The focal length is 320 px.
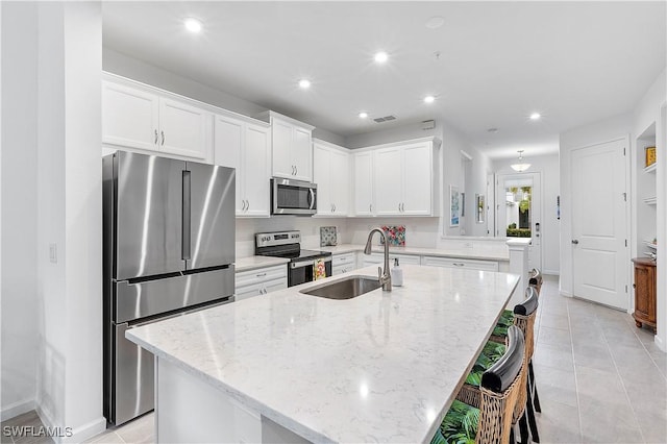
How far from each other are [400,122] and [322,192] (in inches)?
62.6

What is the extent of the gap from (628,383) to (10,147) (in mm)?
4996

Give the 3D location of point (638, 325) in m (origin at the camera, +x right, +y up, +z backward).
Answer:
(3.69, -1.26, -3.92)

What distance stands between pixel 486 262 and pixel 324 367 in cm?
340

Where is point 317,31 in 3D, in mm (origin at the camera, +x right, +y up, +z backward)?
(-124, 1461, -2486)

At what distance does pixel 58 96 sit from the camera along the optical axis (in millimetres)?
2002

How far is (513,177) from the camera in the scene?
8.23 meters

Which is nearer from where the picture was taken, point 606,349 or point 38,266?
point 38,266

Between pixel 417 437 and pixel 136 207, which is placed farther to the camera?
pixel 136 207

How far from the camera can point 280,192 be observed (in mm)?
3855

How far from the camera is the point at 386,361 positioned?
0.99 m

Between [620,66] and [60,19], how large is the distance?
455 centimetres

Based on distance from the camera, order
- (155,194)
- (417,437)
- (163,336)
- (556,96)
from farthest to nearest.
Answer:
(556,96), (155,194), (163,336), (417,437)

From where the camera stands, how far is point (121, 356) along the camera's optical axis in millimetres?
2082

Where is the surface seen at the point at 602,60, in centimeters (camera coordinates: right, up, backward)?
(248, 148, -297)

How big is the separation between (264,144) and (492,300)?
2887mm

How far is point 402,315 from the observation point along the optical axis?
145 centimetres

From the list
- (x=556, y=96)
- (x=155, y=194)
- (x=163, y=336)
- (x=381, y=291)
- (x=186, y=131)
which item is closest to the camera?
(x=163, y=336)

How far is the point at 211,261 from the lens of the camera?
2.59 metres

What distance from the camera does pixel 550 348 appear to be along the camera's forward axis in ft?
10.9

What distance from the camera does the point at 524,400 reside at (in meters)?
1.50

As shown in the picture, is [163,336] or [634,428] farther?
[634,428]

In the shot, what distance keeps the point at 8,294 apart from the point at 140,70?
2.07 meters
